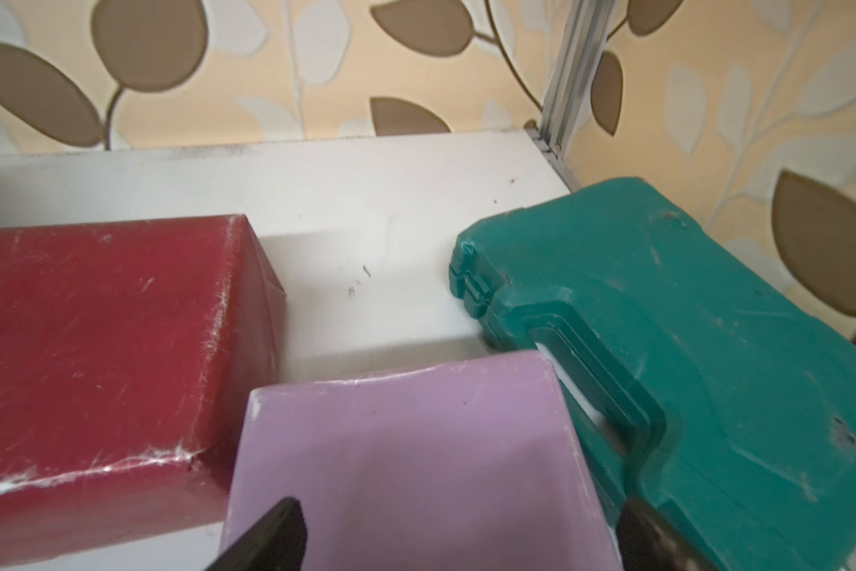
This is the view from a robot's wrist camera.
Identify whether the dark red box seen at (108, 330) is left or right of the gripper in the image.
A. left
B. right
A
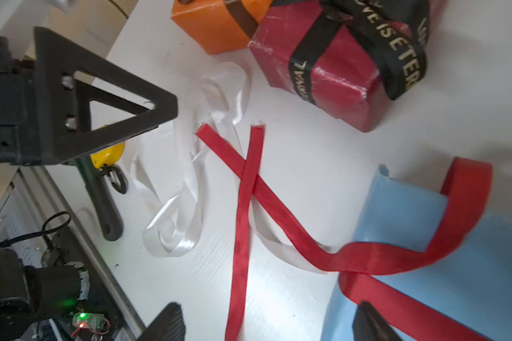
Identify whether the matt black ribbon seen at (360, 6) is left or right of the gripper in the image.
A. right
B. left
A
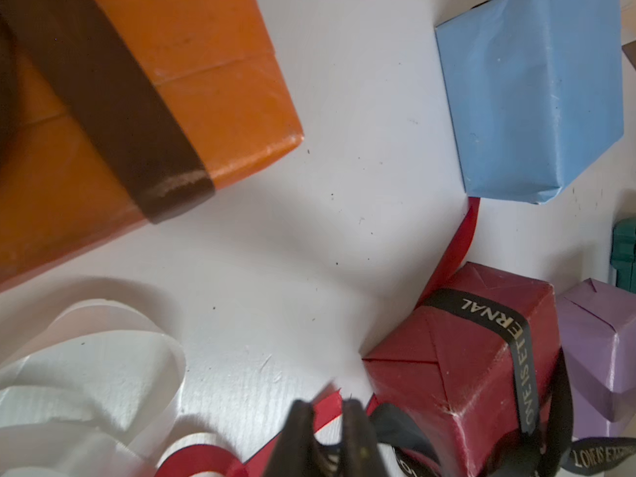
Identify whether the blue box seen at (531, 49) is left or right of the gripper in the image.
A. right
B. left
A
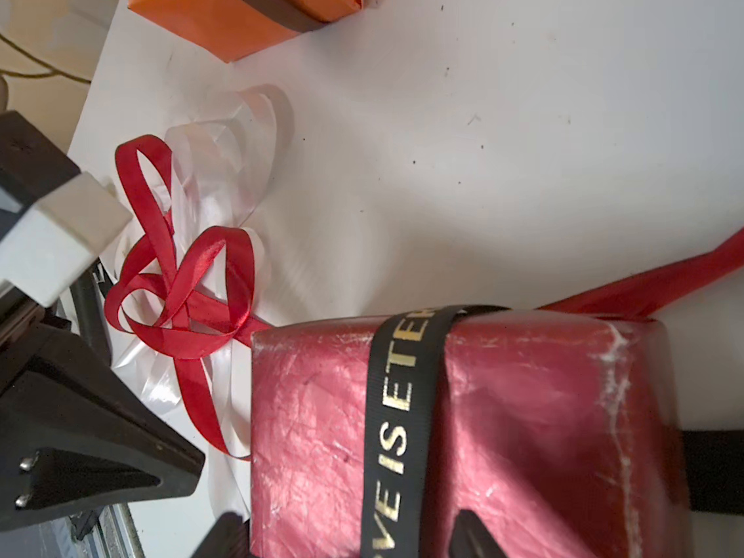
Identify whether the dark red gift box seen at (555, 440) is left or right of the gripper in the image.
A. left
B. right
B
